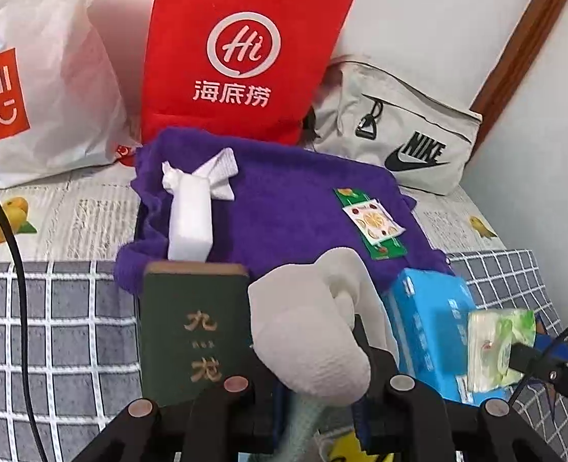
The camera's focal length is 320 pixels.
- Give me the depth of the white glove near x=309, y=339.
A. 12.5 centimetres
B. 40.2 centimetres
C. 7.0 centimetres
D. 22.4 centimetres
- C
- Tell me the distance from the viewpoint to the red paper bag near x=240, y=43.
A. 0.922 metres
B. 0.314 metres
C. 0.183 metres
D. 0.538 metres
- B
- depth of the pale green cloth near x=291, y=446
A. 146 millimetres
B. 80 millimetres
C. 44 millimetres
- B
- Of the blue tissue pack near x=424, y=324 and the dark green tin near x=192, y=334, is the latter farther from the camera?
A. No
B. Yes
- A
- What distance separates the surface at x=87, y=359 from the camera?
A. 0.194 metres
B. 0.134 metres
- A
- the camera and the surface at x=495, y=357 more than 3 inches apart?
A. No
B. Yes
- B
